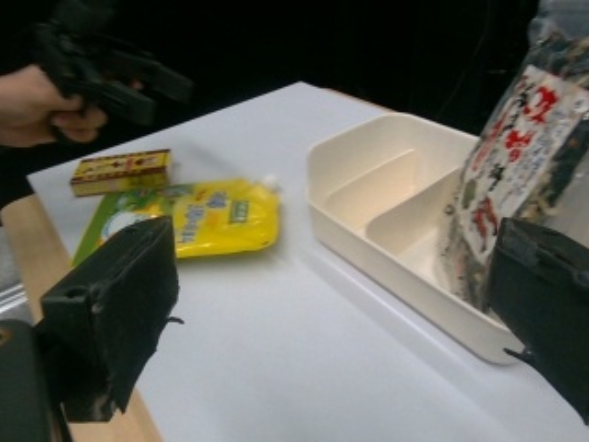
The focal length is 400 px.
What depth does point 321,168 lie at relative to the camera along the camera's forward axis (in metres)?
0.388

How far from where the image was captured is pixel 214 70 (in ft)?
4.485

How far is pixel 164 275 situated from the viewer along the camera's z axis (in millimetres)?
86

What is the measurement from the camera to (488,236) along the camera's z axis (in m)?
0.271

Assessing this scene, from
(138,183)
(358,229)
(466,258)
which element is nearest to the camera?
(466,258)

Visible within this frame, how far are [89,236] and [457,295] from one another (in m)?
0.351

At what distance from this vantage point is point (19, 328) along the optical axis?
0.060 metres

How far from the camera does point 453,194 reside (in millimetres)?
381

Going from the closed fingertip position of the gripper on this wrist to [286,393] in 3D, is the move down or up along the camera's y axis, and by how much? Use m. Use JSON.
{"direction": "down", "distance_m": 0.115}

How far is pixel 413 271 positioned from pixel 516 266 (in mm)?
218

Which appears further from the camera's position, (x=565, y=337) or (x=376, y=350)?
(x=376, y=350)

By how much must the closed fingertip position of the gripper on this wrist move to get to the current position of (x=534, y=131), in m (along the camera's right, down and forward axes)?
(0.143, -0.062, 0.138)

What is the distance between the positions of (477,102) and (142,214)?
1577 mm

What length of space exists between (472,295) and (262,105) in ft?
1.714

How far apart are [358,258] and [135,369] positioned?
0.293 metres

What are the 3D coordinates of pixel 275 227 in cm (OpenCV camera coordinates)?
(-1.9, 0.6, 39.5)

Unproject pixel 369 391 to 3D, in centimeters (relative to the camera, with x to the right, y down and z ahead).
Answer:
(5.2, 11.8, 27.8)

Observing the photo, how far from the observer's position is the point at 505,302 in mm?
87

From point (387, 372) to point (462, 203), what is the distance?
14.8 cm

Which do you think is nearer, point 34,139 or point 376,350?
point 376,350

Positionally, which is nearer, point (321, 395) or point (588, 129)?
point (588, 129)

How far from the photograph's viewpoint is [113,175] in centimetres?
49.8

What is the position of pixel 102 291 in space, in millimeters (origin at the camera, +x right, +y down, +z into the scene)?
(-31, 11, 64)

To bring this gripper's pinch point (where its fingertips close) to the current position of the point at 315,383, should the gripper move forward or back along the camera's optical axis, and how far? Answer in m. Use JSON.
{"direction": "forward", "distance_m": 0.172}

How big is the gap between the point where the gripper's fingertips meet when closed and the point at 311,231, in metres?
0.301

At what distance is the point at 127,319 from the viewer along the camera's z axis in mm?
71

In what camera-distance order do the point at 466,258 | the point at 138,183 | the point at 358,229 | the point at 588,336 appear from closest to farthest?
the point at 588,336, the point at 466,258, the point at 358,229, the point at 138,183
